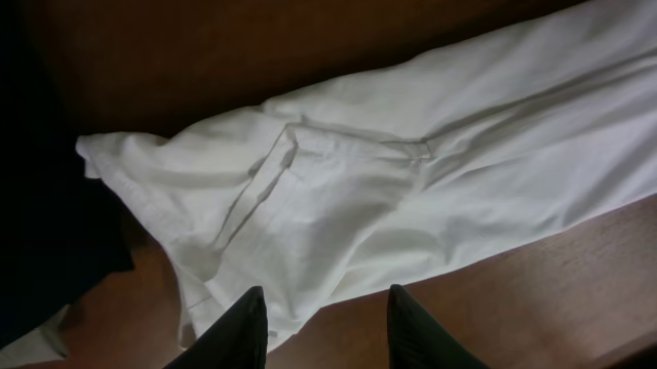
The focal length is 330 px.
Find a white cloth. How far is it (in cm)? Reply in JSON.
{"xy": [336, 193], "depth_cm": 26.1}
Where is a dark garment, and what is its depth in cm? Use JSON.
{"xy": [65, 249], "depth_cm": 21.1}
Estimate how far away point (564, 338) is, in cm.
30.2
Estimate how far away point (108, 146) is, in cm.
20.8
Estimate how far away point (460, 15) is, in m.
0.242
